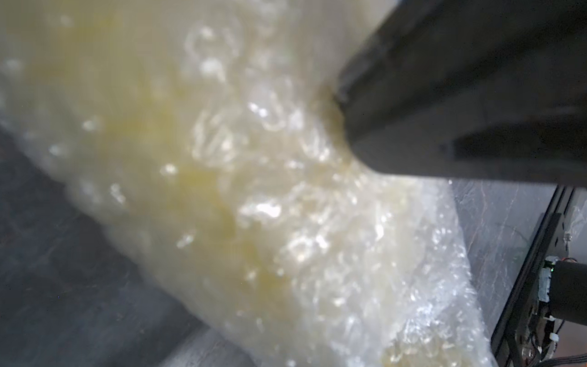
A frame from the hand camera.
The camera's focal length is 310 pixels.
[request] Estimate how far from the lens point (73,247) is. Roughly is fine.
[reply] 10 cm.
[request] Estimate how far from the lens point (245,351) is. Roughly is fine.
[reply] 13 cm.
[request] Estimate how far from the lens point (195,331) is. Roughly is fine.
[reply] 12 cm.
